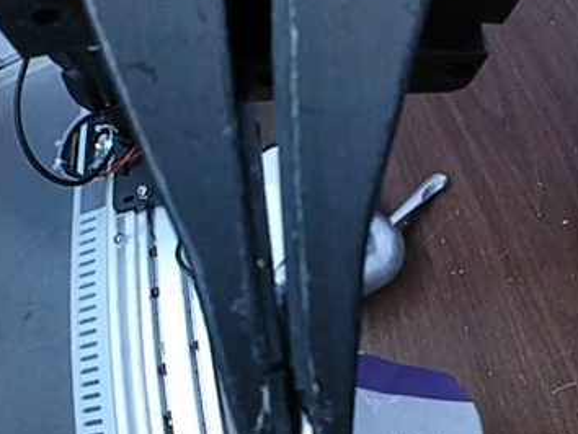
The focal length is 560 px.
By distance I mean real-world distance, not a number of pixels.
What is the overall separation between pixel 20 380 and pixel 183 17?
1.548ft

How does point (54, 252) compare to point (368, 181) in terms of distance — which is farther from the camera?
point (54, 252)

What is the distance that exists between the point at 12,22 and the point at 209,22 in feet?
0.170

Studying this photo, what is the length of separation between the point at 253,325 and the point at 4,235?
54.3cm

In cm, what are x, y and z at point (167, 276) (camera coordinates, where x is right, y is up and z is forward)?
(-10.2, -4.9, 45.5)

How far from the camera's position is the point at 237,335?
6.5 centimetres

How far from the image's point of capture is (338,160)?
0.064 m

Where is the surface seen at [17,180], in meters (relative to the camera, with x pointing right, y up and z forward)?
(-0.297, 0.043, 0.556)

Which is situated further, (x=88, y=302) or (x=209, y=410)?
(x=88, y=302)

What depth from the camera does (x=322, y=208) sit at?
0.065 m

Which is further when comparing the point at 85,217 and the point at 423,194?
the point at 85,217

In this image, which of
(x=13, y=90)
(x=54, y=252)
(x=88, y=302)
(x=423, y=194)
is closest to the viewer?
(x=423, y=194)

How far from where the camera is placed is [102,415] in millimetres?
407

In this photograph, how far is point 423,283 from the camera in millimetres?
399

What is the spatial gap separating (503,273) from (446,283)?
1.73 inches

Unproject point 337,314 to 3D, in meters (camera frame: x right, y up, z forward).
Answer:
(0.006, -0.012, 0.067)

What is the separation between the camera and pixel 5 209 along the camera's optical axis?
0.541 m

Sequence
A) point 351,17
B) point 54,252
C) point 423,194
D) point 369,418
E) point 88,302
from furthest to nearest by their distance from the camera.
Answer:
point 54,252, point 88,302, point 423,194, point 369,418, point 351,17

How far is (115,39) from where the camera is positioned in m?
0.061

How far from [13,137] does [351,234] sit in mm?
629

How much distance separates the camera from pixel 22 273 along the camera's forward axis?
495 millimetres

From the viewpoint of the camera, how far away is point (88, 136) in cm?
55.9

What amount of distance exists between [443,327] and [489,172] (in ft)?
0.449
